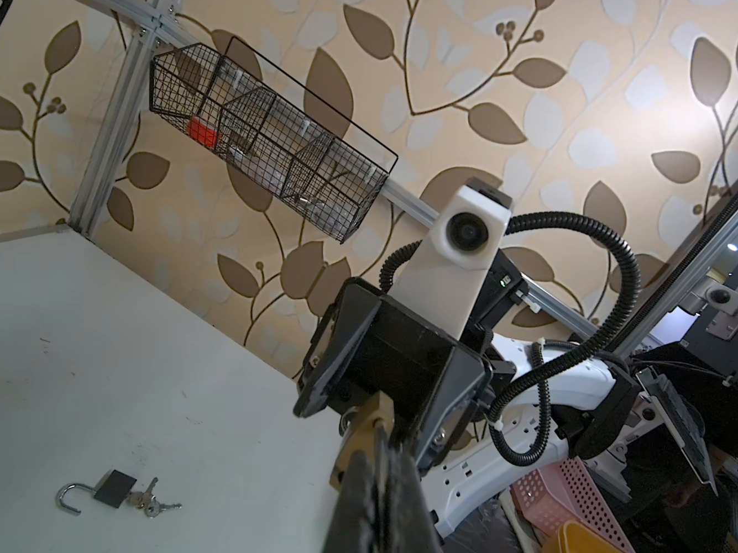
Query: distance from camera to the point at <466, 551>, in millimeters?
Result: 651 millimeters
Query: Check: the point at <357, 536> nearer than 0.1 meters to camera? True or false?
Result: true
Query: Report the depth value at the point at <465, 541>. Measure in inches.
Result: 26.5 inches
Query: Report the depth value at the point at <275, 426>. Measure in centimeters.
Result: 64.5 centimeters
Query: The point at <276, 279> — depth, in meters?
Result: 0.795 meters
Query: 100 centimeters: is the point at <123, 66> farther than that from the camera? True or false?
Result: false
